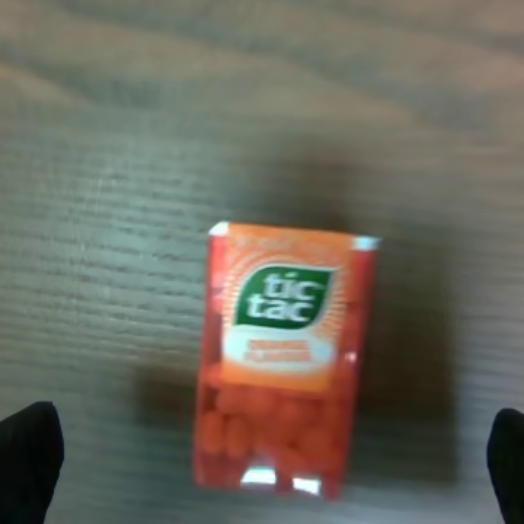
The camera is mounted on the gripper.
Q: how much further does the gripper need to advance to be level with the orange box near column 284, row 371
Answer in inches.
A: 0.5
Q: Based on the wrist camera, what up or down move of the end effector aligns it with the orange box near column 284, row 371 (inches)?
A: up: 0.3
